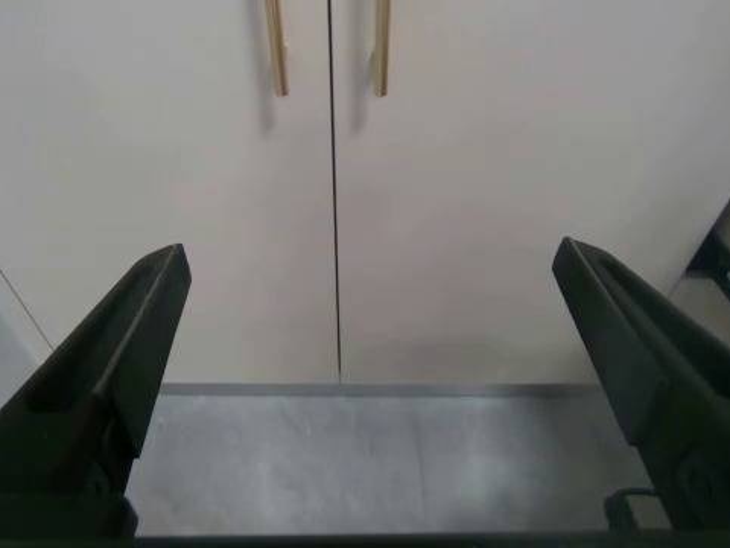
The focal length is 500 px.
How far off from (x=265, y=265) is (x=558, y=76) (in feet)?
0.976

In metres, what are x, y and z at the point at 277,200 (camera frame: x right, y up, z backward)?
(-0.077, 0.065, -0.430)

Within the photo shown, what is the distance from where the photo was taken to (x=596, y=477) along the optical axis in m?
0.676

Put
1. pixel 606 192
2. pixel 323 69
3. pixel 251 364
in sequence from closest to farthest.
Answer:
pixel 323 69, pixel 606 192, pixel 251 364

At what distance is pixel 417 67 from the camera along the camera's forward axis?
36.1 cm

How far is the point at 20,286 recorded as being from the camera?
0.489m

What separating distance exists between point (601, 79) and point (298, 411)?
551 mm

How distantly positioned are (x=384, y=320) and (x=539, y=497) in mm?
338

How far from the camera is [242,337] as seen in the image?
1.807 feet

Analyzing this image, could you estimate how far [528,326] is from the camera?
571 mm

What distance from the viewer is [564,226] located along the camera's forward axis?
1.557 ft

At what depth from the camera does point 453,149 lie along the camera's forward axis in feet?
1.347

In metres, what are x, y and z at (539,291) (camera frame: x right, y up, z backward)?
(0.183, -0.018, -0.533)

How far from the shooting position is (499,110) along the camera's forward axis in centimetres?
39.0

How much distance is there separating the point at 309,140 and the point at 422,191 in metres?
0.107

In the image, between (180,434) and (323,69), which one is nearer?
(323,69)

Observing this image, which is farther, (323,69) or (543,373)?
(543,373)

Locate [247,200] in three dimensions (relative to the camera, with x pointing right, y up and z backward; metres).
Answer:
(-0.103, 0.065, -0.429)

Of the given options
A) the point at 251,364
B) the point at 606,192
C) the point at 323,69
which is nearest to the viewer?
the point at 323,69

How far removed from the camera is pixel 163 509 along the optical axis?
2.060ft

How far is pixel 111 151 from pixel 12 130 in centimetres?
7.6

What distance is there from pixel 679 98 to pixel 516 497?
50.3cm
